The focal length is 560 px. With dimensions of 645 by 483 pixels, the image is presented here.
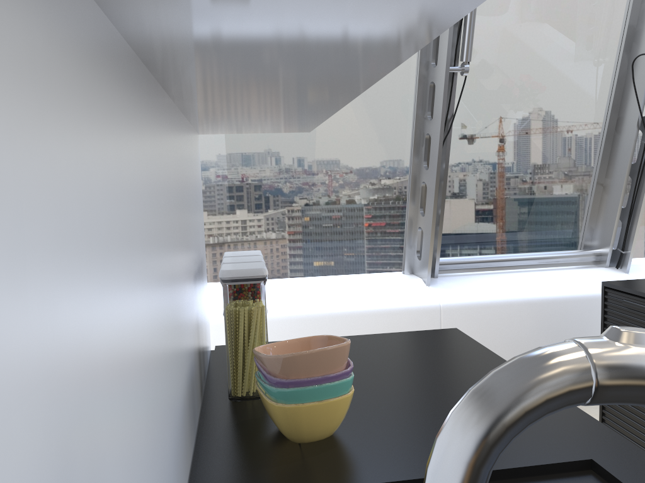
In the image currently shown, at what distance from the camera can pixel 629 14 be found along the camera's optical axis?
3.30 m

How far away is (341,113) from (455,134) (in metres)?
0.73

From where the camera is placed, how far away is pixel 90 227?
16.6 inches

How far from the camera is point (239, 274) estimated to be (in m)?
1.27

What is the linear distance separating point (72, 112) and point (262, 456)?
820 millimetres

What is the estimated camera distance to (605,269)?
3.70 meters

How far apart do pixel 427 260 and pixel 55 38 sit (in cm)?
317

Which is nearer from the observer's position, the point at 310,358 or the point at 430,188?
the point at 310,358

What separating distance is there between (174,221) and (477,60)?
2.80 metres

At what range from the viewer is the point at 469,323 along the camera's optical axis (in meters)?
3.30

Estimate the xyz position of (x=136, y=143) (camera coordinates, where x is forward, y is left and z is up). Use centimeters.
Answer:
(64, 21, 11)

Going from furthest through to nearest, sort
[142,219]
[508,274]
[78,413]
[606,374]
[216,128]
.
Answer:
[508,274] > [216,128] > [142,219] > [78,413] > [606,374]

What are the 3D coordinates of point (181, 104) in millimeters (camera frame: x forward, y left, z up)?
(1076, 272, 264)

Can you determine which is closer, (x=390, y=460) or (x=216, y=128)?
(x=390, y=460)

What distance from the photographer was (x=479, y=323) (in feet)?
10.9

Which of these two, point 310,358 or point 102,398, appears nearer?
point 102,398

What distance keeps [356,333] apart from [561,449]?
2195mm

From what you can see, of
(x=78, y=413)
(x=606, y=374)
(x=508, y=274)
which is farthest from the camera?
(x=508, y=274)

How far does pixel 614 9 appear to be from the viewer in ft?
10.8

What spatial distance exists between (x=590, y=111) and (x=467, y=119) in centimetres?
81

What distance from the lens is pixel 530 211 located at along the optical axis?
372 cm

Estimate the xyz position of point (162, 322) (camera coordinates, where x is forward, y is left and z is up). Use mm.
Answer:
(763, 219, -110)

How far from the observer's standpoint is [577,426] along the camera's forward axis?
1124 mm
